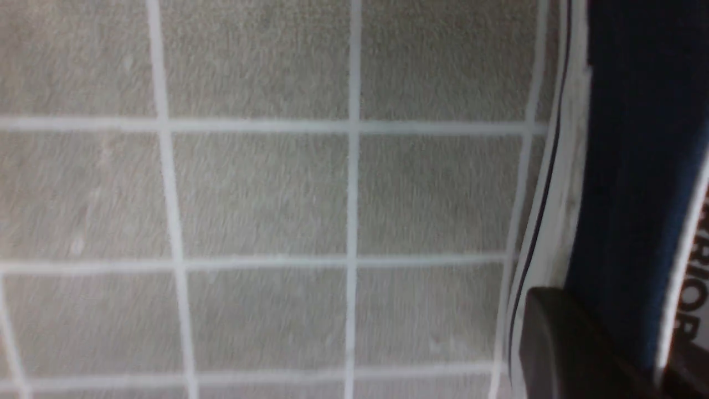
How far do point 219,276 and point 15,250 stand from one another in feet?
0.192

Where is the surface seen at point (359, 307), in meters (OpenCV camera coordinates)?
(0.001, 0.034, 0.163)

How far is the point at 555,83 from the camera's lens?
147 millimetres

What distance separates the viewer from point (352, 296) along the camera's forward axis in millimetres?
162

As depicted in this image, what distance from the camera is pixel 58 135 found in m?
0.138

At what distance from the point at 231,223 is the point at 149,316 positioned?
0.132 ft

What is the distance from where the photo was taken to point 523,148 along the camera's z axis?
5.96 inches

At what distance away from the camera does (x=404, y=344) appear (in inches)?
6.66

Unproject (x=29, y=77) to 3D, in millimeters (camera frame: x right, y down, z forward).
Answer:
(-86, -33, 133)

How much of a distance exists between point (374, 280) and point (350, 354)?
28 mm

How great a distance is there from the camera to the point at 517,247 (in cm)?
16.2

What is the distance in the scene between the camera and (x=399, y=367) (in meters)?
0.172

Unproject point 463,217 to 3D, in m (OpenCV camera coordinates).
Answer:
(0.034, 0.004, 0.157)

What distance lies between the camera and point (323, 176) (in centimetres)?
14.8

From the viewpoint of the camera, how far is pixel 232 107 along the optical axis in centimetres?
14.0

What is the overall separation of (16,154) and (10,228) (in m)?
0.022

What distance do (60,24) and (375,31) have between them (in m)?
0.082

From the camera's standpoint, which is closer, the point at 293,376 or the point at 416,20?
the point at 416,20

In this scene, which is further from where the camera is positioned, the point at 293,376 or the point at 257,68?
the point at 293,376

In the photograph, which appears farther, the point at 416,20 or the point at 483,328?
the point at 483,328
